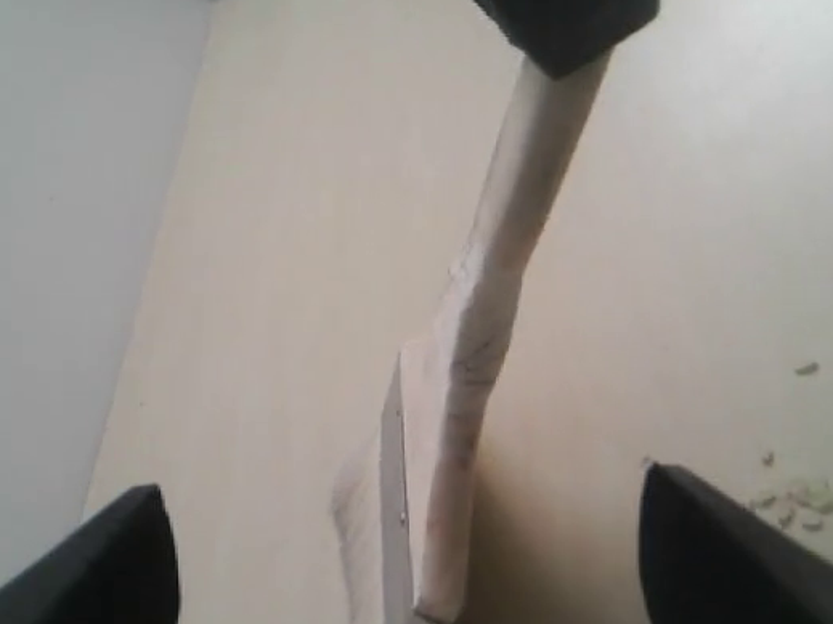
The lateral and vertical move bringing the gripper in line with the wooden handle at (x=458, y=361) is 1 cm right and 1 cm up.
